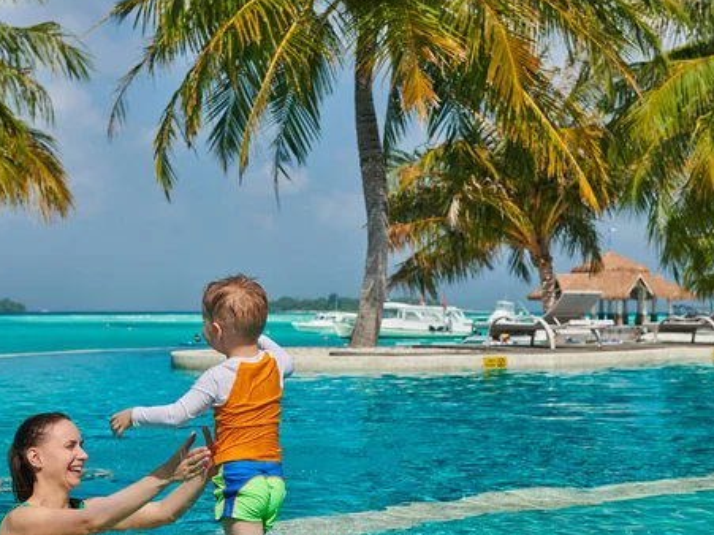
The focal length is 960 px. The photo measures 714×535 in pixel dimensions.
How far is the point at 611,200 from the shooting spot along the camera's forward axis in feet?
81.6

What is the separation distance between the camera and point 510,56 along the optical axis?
1431cm

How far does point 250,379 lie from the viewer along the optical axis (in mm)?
3575

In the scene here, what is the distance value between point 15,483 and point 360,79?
13.9 m

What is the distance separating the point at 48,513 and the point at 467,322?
1877 inches

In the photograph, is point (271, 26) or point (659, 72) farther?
point (659, 72)

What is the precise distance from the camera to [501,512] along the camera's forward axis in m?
5.12

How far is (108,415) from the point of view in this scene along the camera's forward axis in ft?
34.2

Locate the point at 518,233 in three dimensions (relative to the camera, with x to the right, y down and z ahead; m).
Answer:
(4.44, -0.93, 26.43)

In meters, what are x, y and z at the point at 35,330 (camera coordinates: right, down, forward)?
(-25.70, 5.00, 76.99)

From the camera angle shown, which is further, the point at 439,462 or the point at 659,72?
the point at 659,72

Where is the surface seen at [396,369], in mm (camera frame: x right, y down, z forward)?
(607, 1566, 14728)

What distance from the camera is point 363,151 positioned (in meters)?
17.2

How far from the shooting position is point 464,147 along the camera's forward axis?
59.3ft

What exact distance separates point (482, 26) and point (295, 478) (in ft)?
32.8

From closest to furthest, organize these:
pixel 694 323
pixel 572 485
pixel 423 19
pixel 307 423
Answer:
pixel 572 485
pixel 307 423
pixel 423 19
pixel 694 323

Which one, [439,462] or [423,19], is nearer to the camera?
[439,462]

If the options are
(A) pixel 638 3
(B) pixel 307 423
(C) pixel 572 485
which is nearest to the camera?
(C) pixel 572 485

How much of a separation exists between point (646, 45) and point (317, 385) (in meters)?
9.96

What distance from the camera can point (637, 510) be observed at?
511 cm

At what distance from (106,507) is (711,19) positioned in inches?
787

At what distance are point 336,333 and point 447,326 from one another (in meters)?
5.73

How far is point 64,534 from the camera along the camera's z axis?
12.2 ft
